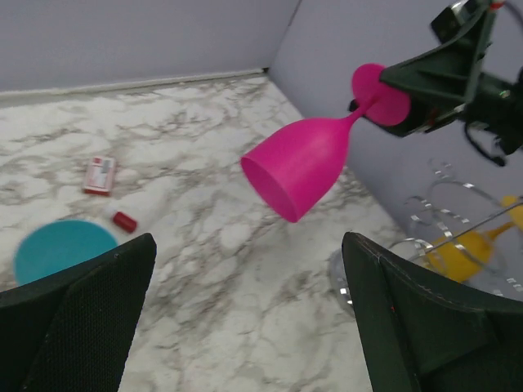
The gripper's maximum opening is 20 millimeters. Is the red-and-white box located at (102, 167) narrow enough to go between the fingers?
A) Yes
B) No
B) No

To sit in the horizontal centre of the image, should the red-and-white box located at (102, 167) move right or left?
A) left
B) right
B) right

